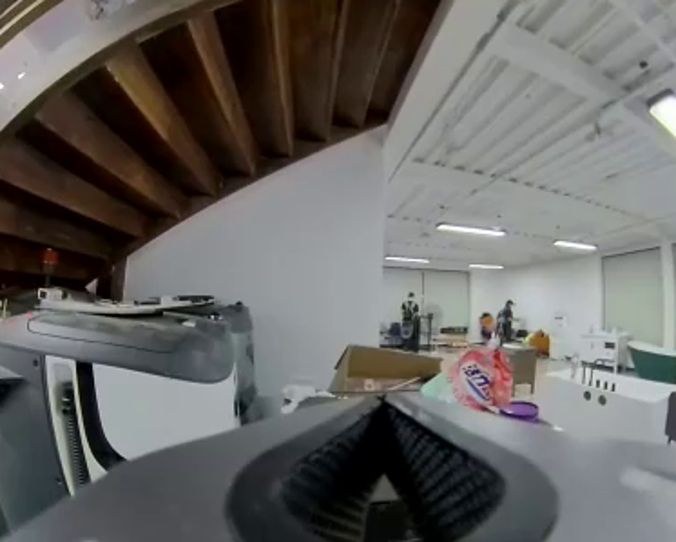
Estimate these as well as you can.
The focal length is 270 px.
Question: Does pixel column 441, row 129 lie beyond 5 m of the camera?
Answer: No.

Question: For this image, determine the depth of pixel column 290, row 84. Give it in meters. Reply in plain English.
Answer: Looks like 1.2 m.

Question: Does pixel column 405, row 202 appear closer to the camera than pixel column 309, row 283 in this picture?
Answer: No.

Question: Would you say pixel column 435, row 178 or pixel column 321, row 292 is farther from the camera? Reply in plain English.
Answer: Pixel column 435, row 178, by depth.

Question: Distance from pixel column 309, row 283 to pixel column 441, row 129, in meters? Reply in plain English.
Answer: Straight line: 1.6 m.

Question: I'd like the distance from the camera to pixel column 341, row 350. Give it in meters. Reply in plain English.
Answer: Pixel column 341, row 350 sits about 1.7 m away.

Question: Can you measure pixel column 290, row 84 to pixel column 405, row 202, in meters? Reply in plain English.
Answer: Just about 2.7 m.

